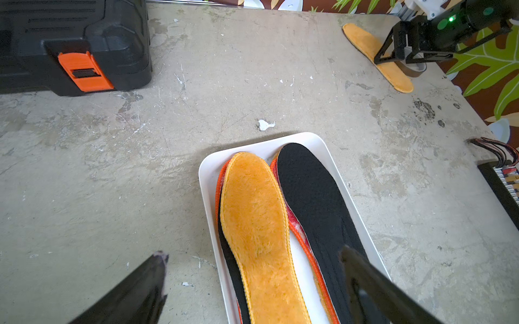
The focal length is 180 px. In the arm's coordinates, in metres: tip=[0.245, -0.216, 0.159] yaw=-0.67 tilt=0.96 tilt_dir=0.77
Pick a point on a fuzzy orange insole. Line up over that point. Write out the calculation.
Fuzzy orange insole: pixel (253, 209)
Spot straight below the gripper: (238, 260)
Gap right in the image ≈ 0.016 m
Gap up in the image ≈ 0.051 m
Image right, in the arm's axes = (cos(yaw), sin(yaw)) = (cos(-0.67), sin(-0.67)) = (0.784, -0.621)
Image up, in the arm's axes = (-sin(yaw), cos(yaw)) = (0.621, 0.784)
Move = gap right × image right + gap up × image up = 0.016 × (0.784, -0.621) + 0.051 × (0.621, 0.784) = (0.044, 0.030) m
New position = tip + move = (0.245, -0.216) + (0.044, 0.030) = (0.289, -0.186) m
Length of the move = √(0.044² + 0.030²) = 0.053 m
Lined up to begin with (within 0.02 m)? 0.053 ≥ 0.02, so no
